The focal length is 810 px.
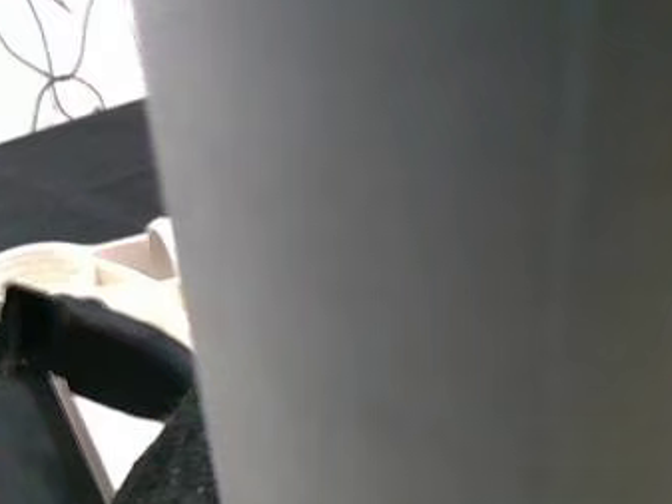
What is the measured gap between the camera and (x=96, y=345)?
20.6 cm

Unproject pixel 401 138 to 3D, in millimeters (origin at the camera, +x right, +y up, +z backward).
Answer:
(4, 7, -48)

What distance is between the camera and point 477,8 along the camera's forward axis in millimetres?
44

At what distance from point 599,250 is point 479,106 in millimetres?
11

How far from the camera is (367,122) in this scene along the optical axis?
49mm

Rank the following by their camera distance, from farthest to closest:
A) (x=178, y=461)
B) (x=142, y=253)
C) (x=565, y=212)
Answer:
1. (x=142, y=253)
2. (x=178, y=461)
3. (x=565, y=212)

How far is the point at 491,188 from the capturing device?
0.155 feet

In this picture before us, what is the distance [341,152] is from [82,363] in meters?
0.17

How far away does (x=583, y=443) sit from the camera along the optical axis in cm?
5.2

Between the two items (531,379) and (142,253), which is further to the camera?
(142,253)

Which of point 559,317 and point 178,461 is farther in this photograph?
point 178,461

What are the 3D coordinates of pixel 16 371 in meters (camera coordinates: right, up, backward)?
(-0.082, -0.031, -0.213)

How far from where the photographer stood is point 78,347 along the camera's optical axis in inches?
8.13

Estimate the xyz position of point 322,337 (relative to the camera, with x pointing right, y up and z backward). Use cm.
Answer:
(-0.1, -0.6, -5.6)

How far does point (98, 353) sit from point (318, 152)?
6.65 inches

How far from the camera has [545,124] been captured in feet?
0.15

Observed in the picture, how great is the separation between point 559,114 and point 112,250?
35.3 centimetres

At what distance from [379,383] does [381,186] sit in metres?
0.01

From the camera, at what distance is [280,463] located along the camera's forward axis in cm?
6.1

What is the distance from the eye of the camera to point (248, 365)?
61mm

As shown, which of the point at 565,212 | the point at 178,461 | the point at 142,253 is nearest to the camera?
the point at 565,212

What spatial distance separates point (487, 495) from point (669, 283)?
19 mm

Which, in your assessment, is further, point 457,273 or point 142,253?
point 142,253
